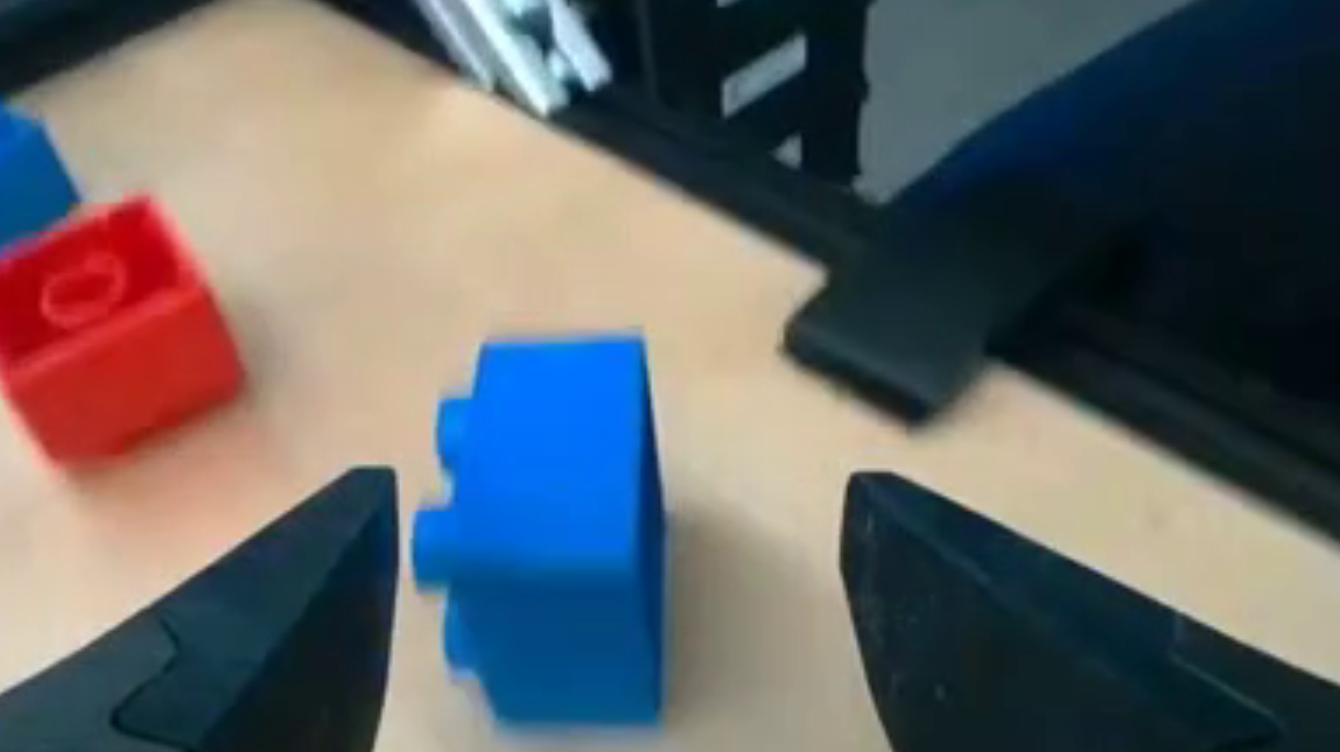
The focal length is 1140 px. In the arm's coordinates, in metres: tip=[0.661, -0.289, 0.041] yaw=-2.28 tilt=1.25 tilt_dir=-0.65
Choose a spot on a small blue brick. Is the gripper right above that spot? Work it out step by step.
Small blue brick: at (551, 529)
Spot straight below the gripper: (630, 546)
Offset right in the picture ~ -0.008 m
Offset up in the picture ~ 0.001 m
Picture right, in the arm's axes = (cos(yaw), sin(yaw)) = (cos(-2.28), sin(-2.28)) = (-0.651, -0.759)
Picture up, in the arm's axes = (-sin(yaw), cos(yaw)) = (0.759, -0.651)
Move = offset right * picture right + offset up * picture up = -0.008 * (-0.651, -0.759) + 0.001 * (0.759, -0.651) = (0.006, 0.005) m
Target = tip + move = (0.661, -0.289) + (0.006, 0.005) = (0.667, -0.284) m
Length of the move = sqrt(0.006**2 + 0.005**2) = 0.008 m
Lined up (within 0.02 m)? 0.008 < 0.02, so yes
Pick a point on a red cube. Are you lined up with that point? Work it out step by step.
Red cube: at (103, 330)
Spot straight below the gripper: (630, 546)
Offset right in the picture ~ -0.070 m
Offset up in the picture ~ 0.049 m
Picture right, in the arm's axes = (cos(yaw), sin(yaw)) = (cos(-2.28), sin(-2.28)) = (-0.651, -0.759)
Picture up, in the arm's axes = (-sin(yaw), cos(yaw)) = (0.759, -0.651)
Move = offset right * picture right + offset up * picture up = -0.070 * (-0.651, -0.759) + 0.049 * (0.759, -0.651) = (0.083, 0.021) m
Target = tip + move = (0.661, -0.289) + (0.083, 0.021) = (0.744, -0.268) m
Length of the move = sqrt(0.083**2 + 0.021**2) = 0.086 m
Lined up (within 0.02 m)? 0.086 >= 0.02, so no
